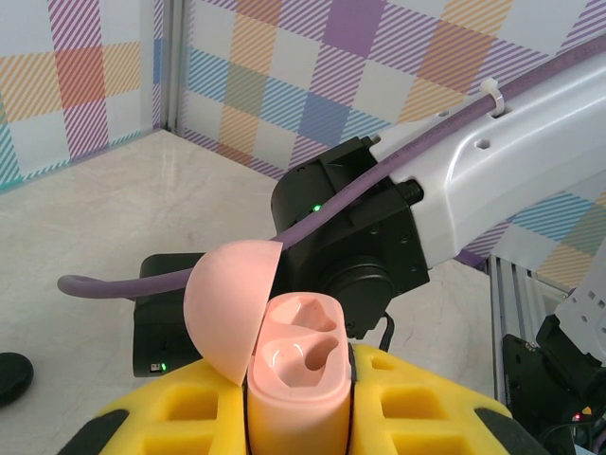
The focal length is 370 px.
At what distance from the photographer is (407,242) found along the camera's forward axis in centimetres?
16.8

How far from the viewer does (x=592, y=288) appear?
0.33m

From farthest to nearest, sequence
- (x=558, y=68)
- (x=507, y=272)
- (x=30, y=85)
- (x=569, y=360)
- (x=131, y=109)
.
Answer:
(x=131, y=109)
(x=507, y=272)
(x=30, y=85)
(x=569, y=360)
(x=558, y=68)

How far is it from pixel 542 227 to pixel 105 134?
0.82 metres

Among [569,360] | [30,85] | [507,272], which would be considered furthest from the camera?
[507,272]

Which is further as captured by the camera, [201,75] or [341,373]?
[201,75]

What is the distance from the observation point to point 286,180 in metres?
0.20

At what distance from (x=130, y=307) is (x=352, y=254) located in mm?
348

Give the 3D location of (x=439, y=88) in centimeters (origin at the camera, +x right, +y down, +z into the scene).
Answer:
(23.8, -23.5, 61.9)

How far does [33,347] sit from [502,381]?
54.1 cm

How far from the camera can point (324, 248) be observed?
0.525 ft

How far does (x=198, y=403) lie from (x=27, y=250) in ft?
1.63

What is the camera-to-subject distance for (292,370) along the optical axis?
0.08 m

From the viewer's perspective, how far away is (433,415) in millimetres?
64

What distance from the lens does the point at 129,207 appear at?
565 mm

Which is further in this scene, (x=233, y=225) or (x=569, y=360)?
(x=233, y=225)

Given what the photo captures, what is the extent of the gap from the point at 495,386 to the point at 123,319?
45.9cm

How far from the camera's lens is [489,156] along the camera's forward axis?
0.16 m

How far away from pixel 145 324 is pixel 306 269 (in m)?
0.09

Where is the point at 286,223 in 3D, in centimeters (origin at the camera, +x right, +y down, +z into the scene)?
(-0.6, -0.3, 18.8)

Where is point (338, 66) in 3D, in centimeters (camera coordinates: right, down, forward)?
(7.4, -29.1, 66.6)

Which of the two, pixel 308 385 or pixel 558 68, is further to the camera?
pixel 558 68

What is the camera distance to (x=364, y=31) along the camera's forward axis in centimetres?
62.2
